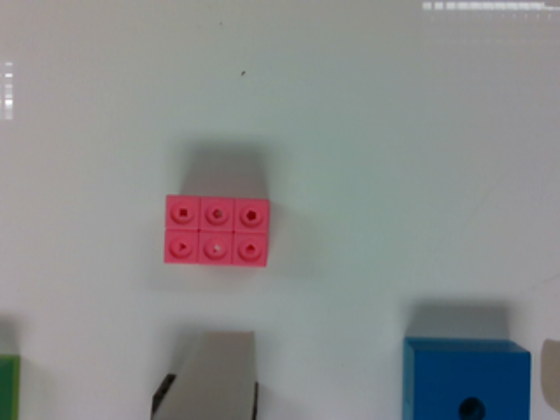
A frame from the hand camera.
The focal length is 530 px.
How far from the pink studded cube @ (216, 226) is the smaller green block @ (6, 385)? 0.159 metres
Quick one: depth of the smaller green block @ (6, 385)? 0.322 metres
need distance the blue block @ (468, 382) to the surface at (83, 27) 0.313 metres
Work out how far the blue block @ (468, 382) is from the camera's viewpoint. 0.306 metres
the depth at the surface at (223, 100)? 0.338 metres
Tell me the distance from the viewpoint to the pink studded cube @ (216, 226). 0.305 metres
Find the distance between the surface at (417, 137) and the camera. 0.337 metres
